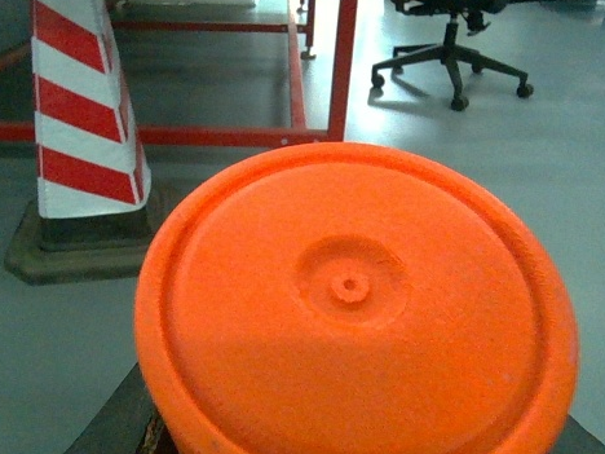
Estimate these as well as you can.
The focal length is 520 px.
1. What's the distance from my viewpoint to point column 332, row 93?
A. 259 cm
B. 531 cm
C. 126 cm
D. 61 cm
C
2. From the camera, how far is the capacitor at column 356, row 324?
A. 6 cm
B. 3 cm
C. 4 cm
A
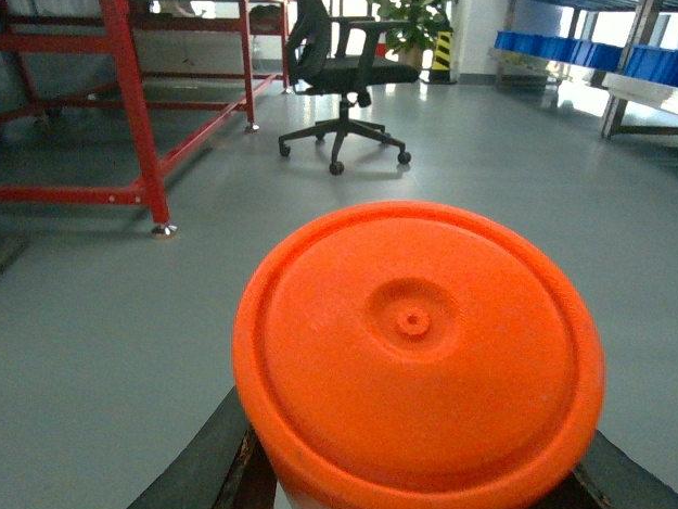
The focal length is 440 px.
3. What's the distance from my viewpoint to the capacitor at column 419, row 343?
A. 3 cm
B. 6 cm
B
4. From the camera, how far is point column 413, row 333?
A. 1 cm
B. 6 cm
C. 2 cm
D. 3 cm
B
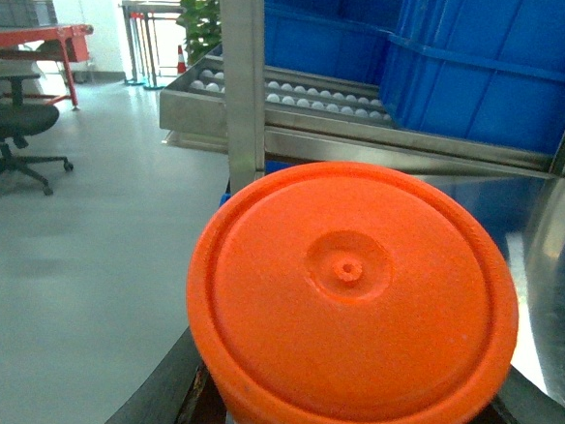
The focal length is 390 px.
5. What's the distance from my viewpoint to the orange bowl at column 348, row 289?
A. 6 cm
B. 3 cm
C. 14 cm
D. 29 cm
A
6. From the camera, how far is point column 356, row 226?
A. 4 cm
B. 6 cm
B
